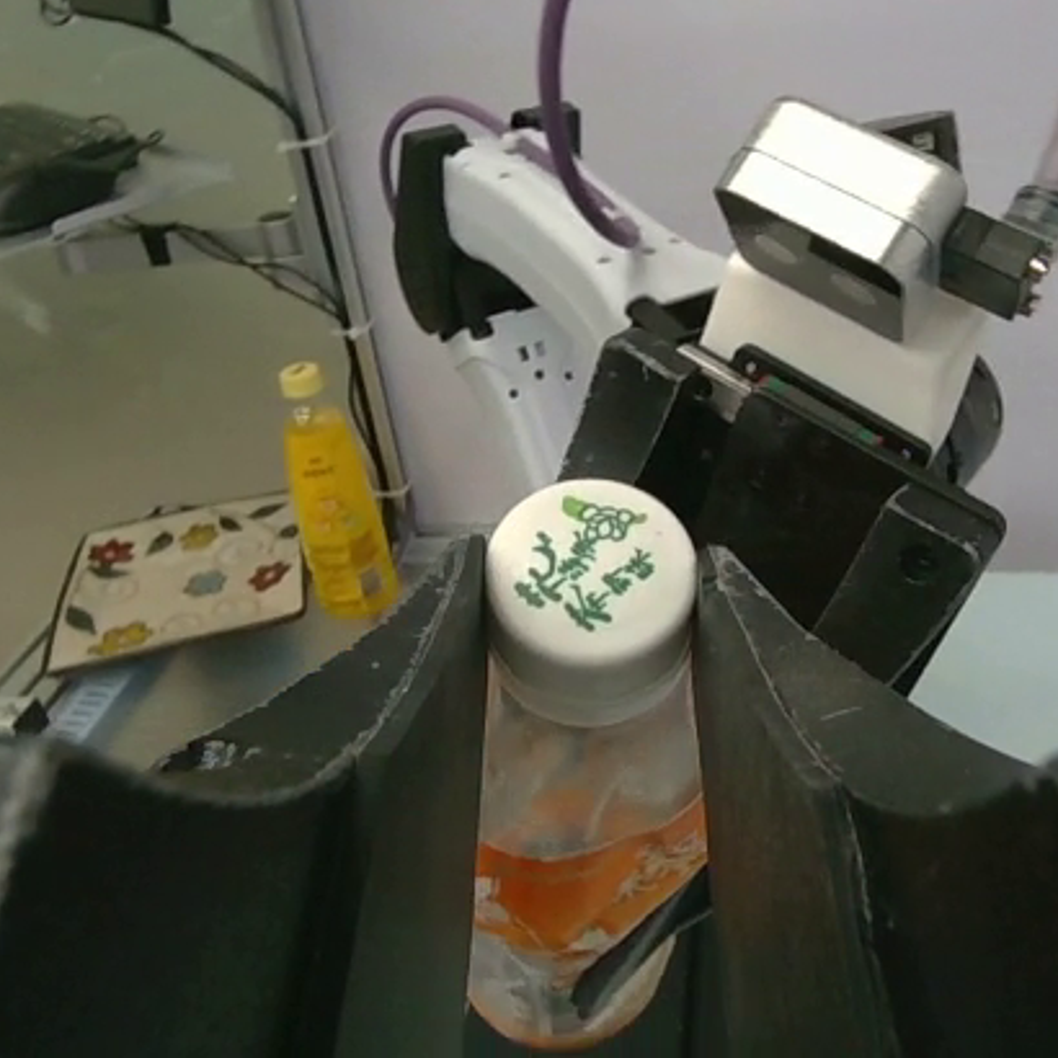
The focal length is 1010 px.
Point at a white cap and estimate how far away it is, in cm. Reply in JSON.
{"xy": [589, 566], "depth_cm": 13.3}
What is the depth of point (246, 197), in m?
0.805
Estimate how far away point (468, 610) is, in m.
0.121
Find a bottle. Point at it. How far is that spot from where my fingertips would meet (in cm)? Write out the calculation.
Where the fingertips would meet: at (596, 559), depth ≈ 14.9 cm
Bottle: at (344, 535), depth ≈ 82.0 cm
Ahead = object depth − fingertip depth = 82.0 − 14.9 = 67.1 cm
Right of the fingertips ≈ -21.0 cm
Down from the fingertips ≈ 5.6 cm
Straight-line distance = √(ahead² + right² + down²) = √(67.1² + (-21.0)² + 5.6²) = 70.5 cm
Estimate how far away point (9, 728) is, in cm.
75.7
